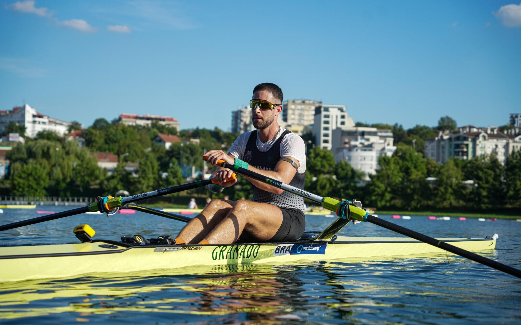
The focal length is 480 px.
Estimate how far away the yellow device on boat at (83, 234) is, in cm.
553.9
